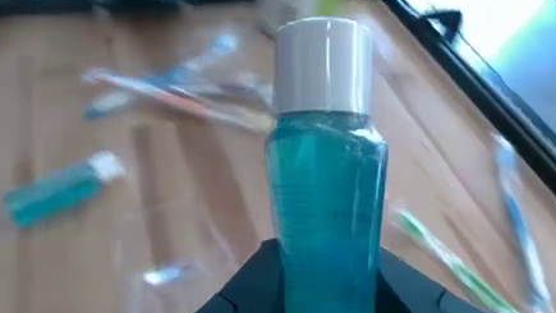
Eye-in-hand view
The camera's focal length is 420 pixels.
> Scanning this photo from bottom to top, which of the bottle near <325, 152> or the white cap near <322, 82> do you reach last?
the white cap
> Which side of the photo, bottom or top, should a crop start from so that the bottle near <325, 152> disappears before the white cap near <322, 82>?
bottom
